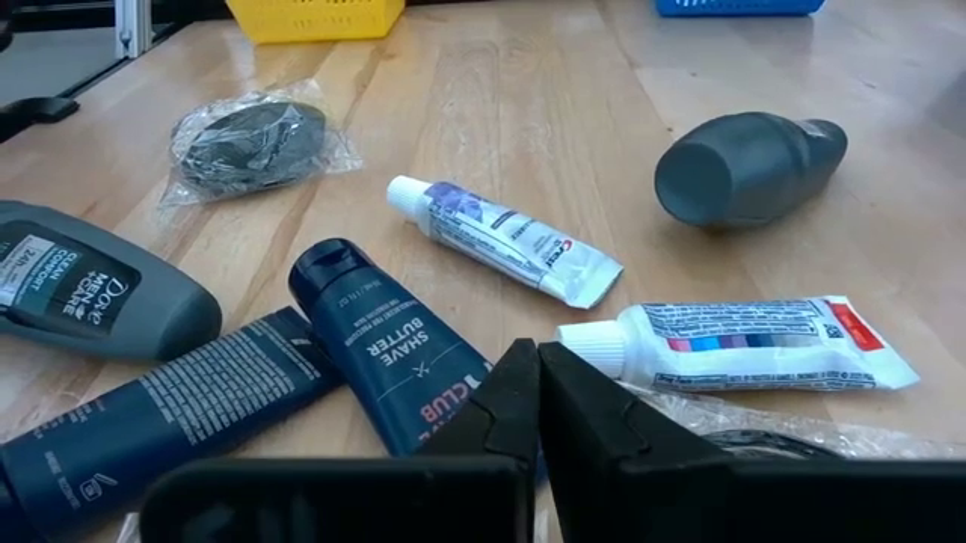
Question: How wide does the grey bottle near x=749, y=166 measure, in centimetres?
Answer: Approximately 4.4 cm.

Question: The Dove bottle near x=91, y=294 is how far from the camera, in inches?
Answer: Approximately 6.4 in.

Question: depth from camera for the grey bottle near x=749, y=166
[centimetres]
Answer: Approximately 17.4 cm.

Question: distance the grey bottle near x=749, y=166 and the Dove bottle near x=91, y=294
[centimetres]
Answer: Approximately 23.0 cm.

